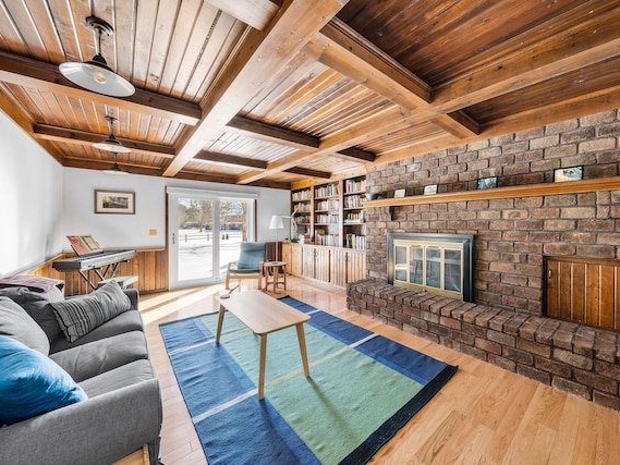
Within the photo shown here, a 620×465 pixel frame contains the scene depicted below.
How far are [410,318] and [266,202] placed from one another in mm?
4202

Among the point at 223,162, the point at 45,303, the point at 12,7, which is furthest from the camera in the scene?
the point at 223,162

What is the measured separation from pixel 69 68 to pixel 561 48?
8.47ft

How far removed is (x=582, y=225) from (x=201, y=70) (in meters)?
3.27

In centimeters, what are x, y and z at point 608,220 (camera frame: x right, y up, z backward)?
(242, 10, -196)

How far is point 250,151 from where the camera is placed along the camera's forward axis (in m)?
3.80

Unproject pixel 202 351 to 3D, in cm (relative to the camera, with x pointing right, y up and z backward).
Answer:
(-103, -115, -258)

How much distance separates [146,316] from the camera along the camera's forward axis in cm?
360

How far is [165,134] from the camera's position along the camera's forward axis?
10.5ft

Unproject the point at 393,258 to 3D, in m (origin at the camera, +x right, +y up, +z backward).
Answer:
(1.19, -0.36, -3.56)

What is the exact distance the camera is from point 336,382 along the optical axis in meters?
2.02

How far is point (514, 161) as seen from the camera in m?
2.48

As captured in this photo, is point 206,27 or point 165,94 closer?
point 206,27

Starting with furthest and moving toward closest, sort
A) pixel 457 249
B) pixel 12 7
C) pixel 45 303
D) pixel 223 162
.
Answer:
pixel 223 162
pixel 457 249
pixel 45 303
pixel 12 7

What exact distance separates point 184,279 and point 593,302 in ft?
18.8

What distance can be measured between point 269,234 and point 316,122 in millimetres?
3872

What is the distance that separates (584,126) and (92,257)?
5.47 metres

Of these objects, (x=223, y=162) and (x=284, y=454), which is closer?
(x=284, y=454)

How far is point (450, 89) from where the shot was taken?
1801 mm

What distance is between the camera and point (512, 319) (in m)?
2.24

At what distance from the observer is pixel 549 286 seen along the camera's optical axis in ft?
7.57

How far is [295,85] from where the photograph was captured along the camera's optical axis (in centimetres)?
199

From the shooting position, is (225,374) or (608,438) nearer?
(608,438)
